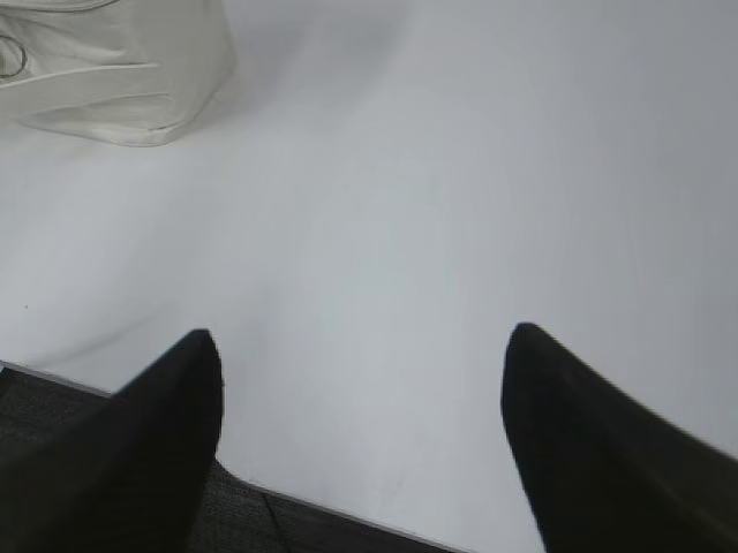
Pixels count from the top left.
1. How far is the spot at pixel <567, 270> from me, looking through this camera (millimetres)? No need to be exact. Reply in plain English.
Its depth is about 371 millimeters.
2. What is the depth value of the spot at pixel <158, 28> (millimetres)? No need to be exact. Reply in plain English.
About 363 millimeters.
3. Of the spot at pixel <324, 457> and the spot at pixel <700, 265>, which one is farther from the camera? Reply in plain English.
The spot at pixel <700, 265> is farther.
4. How far are the spot at pixel <288, 153> and the spot at pixel <700, 265> from each other (millimetres)? No need to be exact. Reply in plain English.
The distance is about 298 millimeters.
5. how far away is the spot at pixel <103, 90> from the camera in this shot
(Unit: millimetres) No need to be exact. Reply in plain English.
Estimated at 390 millimeters.
6. What is the distance between the camera and the spot at pixel <288, 153> (millimetres)? No need to be exact. Reply in plain English.
Maybe 438 millimeters.
7. Length of the straight line joining the spot at pixel <567, 270> and the spot at pixel <324, 457> (millimetres)? No need to be exact. Reply in plain English.
That's roughly 194 millimeters.
8. How far into the scene is the spot at pixel <401, 180>, counting from the camera (millimetres)? No need to be exact. Reply in plain English.
Its depth is about 420 millimeters.
